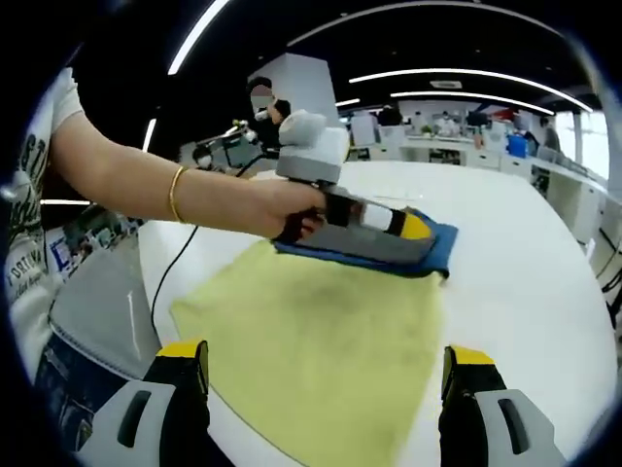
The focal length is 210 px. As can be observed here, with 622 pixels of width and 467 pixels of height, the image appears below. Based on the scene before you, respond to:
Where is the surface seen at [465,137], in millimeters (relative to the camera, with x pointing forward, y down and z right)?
(4009, -3092, 3940)

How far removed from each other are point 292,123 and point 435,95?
657.7cm

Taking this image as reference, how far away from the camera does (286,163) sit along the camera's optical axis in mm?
184

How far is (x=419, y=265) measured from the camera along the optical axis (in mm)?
248

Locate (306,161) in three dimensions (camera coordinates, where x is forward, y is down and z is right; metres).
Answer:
(0.179, -0.082, -0.014)

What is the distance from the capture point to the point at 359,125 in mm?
2202

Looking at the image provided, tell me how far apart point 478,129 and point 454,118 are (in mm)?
767

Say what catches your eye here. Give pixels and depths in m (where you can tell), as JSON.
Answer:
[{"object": "white worktop", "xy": [544, 293]}, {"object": "soft yellow garment", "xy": [321, 341], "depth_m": 0.194}]

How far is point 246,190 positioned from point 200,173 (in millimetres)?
56

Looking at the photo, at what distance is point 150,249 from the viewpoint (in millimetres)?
578

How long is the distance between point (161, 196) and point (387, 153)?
8.066 ft

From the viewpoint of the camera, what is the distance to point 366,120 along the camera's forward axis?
212.4cm

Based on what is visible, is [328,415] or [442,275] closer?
[328,415]

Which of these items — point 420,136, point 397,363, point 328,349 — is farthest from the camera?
point 420,136

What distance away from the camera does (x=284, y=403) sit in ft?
0.46

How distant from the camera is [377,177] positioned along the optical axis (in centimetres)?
73.1

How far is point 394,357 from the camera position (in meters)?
0.16

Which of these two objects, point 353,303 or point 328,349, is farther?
point 353,303
